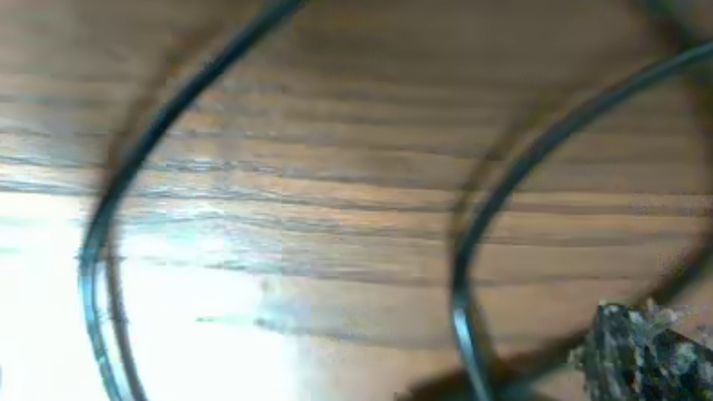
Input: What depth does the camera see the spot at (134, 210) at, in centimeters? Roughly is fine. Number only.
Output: 13
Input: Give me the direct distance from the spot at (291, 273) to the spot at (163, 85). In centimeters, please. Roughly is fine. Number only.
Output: 6
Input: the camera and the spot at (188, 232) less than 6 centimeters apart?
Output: No.
